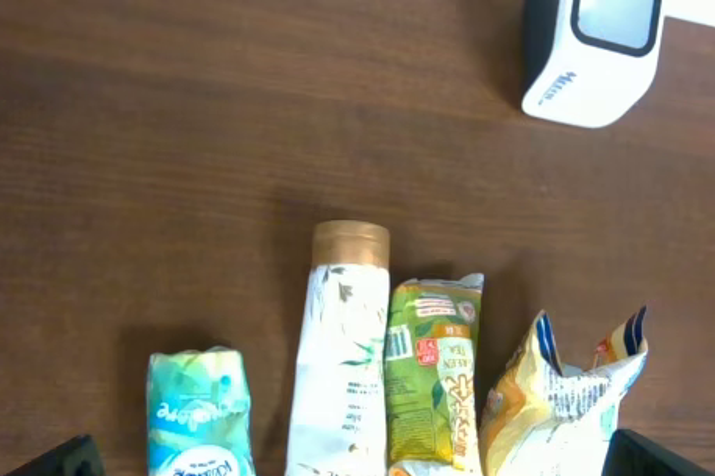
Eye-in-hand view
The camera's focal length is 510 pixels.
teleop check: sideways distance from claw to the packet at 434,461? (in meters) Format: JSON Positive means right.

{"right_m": 0.043}

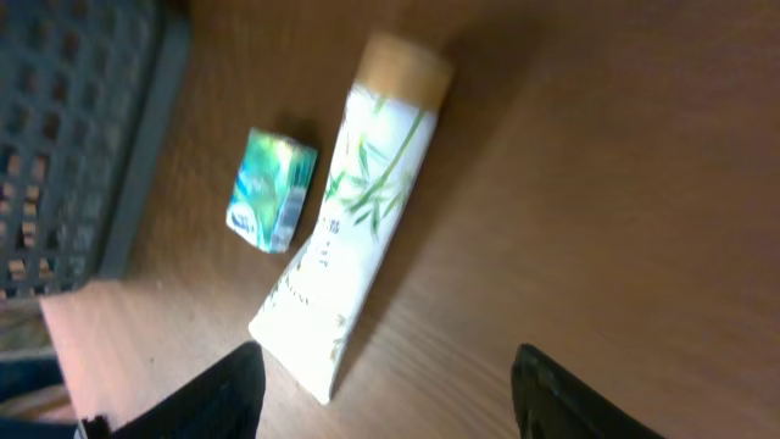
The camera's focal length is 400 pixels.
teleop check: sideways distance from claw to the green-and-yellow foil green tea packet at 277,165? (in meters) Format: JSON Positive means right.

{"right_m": -0.076}

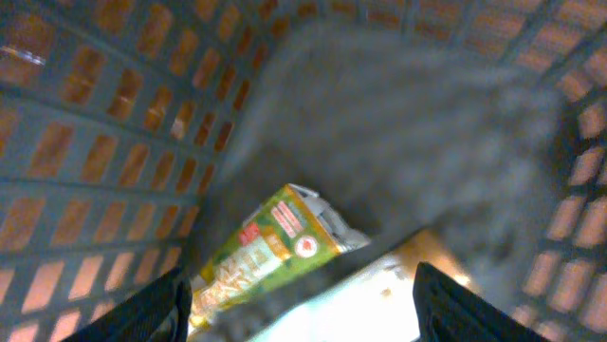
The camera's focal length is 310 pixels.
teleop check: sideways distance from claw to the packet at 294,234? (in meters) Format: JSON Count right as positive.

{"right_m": -0.006}

